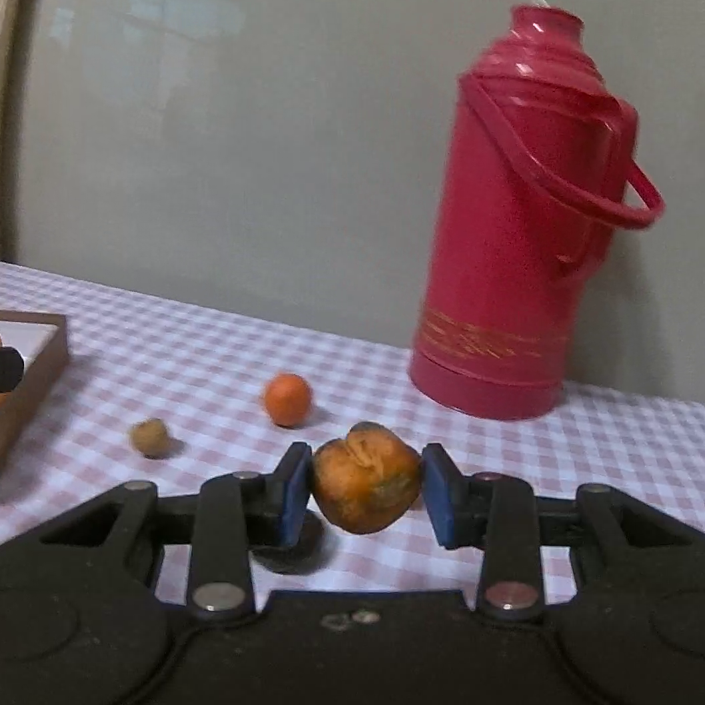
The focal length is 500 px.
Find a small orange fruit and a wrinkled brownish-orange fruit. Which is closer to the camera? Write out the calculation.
Small orange fruit: at (288, 394), depth ≈ 35.2 cm
Wrinkled brownish-orange fruit: at (366, 475), depth ≈ 12.7 cm
Depths: 12.7 < 35.2
Closer: wrinkled brownish-orange fruit
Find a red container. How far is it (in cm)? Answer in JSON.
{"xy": [540, 168], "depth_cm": 29.7}
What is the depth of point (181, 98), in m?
0.54
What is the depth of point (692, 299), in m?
0.49
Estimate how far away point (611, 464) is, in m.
0.36
